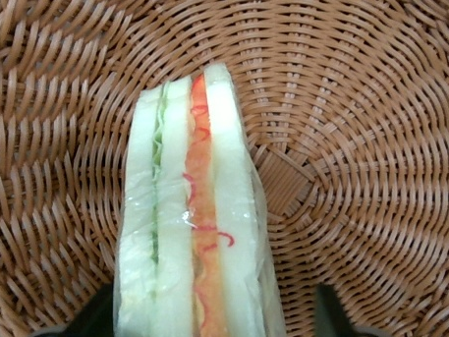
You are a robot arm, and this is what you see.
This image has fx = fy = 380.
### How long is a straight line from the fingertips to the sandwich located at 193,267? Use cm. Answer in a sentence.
The sandwich located at 193,267 sits 4.2 cm from the gripper's fingertips.

